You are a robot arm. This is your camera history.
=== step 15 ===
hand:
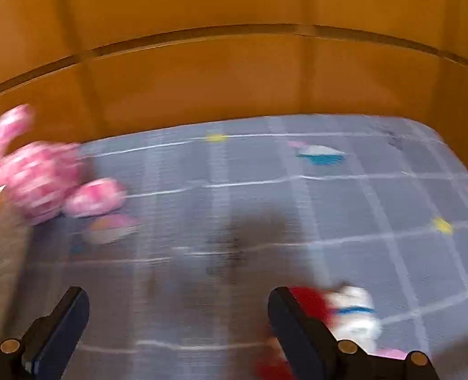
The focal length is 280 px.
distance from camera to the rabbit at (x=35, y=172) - 252 millimetres
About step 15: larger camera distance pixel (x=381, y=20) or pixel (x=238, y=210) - pixel (x=381, y=20)
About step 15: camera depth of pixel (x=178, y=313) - 236 millimetres
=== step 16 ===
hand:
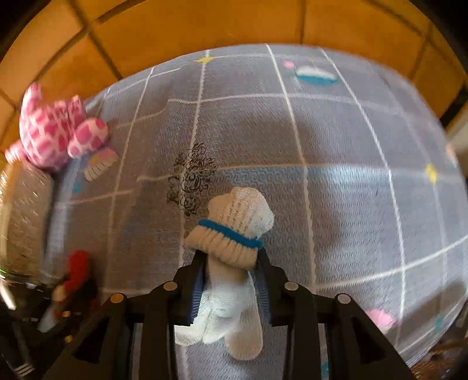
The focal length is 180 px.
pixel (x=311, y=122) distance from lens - 165 millimetres
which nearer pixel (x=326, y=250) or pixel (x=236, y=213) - pixel (x=236, y=213)
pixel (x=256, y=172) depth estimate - 156 millimetres
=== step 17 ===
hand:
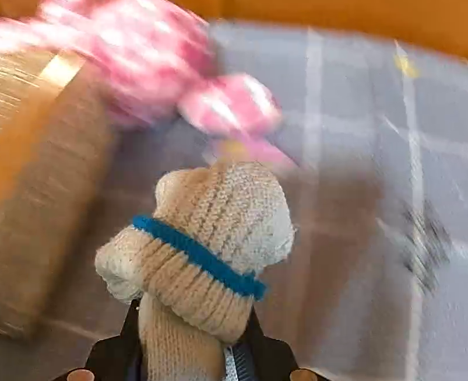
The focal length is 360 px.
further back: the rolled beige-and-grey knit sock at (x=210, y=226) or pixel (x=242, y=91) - pixel (x=242, y=91)
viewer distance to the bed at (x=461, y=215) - 250 millimetres
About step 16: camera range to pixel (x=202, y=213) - 153 millimetres
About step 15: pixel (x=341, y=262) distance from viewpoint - 275 millimetres
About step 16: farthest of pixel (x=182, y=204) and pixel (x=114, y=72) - pixel (x=114, y=72)
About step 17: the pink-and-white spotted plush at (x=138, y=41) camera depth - 222 millimetres
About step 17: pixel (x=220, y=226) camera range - 104 millimetres
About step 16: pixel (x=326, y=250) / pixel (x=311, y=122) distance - 129 millimetres
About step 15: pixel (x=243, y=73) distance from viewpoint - 450 millimetres
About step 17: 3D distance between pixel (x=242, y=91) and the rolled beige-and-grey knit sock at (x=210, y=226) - 173 millimetres
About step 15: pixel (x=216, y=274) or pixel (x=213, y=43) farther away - pixel (x=213, y=43)
